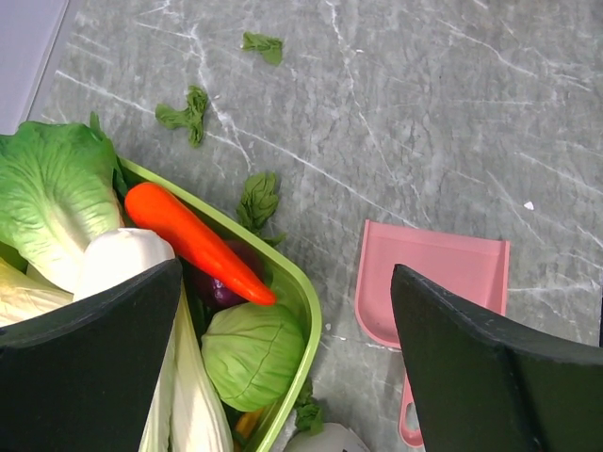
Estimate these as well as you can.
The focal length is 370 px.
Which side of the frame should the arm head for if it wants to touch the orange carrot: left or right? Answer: Left.
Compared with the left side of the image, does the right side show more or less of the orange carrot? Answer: Less.
